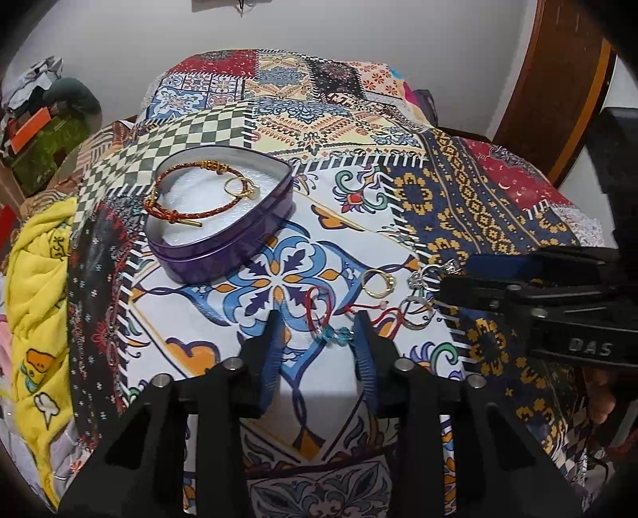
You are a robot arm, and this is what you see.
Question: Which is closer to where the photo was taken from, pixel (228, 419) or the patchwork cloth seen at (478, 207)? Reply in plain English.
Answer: Looks like pixel (228, 419).

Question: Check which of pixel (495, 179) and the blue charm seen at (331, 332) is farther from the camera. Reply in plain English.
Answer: Pixel (495, 179) is deeper.

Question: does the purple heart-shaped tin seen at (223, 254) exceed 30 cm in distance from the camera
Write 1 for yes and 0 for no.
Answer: 0

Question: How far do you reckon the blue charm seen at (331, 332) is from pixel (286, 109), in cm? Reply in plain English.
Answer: It comes to 22.2 cm.

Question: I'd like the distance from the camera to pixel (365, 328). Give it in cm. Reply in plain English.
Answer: Estimated at 10.3 cm.

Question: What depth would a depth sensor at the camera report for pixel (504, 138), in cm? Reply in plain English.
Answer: Around 143.9 cm.

